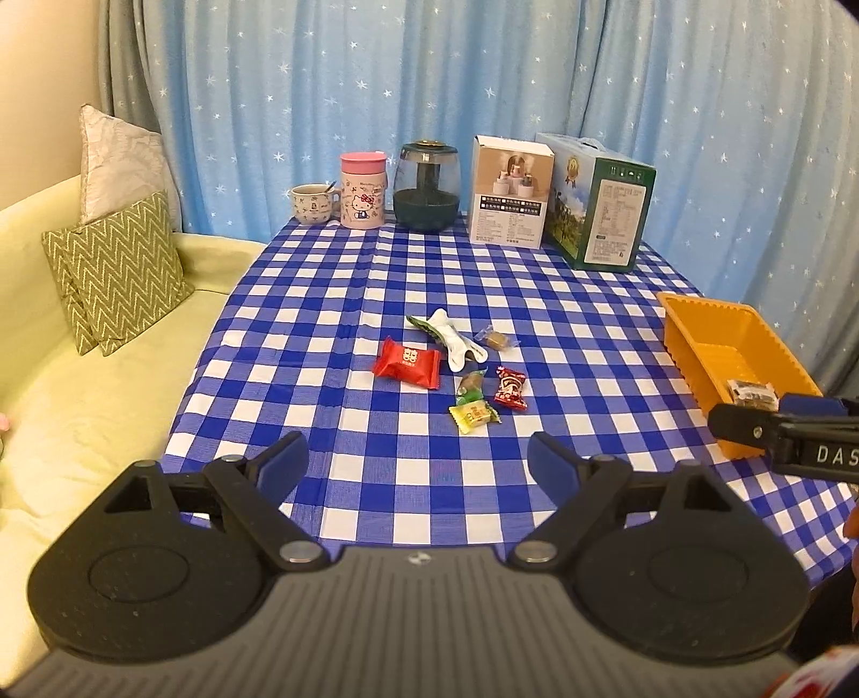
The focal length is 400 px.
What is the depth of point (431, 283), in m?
0.573
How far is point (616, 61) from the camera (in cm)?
65.6
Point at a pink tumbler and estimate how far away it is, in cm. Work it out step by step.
Pixel: (365, 177)
Opposite edges: (341, 190), (385, 190)
Apparent span = 385 - 341 = 44 px
True span ≈ 8.2 cm
Depth = focal length × true span / apparent span = 400 × 8.2 / 44 = 74.5 cm
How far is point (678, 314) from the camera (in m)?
0.481
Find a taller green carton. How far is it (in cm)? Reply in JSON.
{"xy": [601, 192], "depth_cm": 56.3}
